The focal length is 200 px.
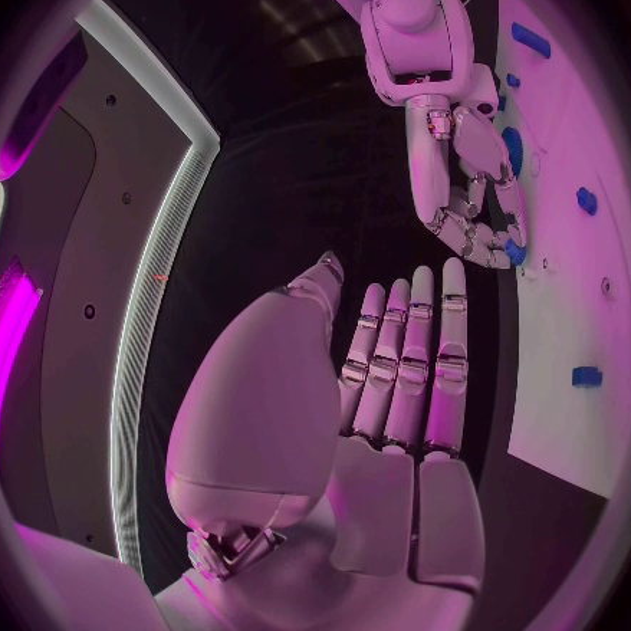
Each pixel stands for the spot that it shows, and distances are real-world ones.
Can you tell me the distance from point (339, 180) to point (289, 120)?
712 millimetres

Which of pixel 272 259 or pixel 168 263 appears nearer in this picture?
pixel 272 259

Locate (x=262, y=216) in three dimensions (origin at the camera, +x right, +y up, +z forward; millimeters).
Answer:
(-262, 396, 907)

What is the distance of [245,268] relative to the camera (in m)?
0.85

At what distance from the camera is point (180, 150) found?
1086mm

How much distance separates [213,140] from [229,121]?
188 millimetres

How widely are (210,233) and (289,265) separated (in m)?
0.64

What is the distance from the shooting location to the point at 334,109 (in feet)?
3.18

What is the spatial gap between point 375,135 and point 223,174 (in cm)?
105.8

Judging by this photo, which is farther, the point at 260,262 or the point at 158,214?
the point at 158,214

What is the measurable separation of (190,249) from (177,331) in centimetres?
45.0

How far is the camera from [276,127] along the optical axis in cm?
113.2

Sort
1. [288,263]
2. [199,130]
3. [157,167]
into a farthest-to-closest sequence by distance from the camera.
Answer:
[199,130] > [157,167] > [288,263]

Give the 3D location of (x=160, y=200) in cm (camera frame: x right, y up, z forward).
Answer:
(-106.8, 64.7, 100.9)

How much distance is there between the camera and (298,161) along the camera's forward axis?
3.052ft

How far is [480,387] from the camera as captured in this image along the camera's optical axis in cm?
42.5

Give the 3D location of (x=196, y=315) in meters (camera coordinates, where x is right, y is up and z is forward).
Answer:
(-0.612, 0.003, 0.895)

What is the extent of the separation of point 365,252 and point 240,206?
2.482 ft

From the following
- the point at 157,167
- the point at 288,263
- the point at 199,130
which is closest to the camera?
the point at 288,263

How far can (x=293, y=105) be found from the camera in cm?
107.5

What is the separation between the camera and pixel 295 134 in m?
1.02

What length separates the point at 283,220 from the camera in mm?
844

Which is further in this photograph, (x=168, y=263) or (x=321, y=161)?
(x=168, y=263)
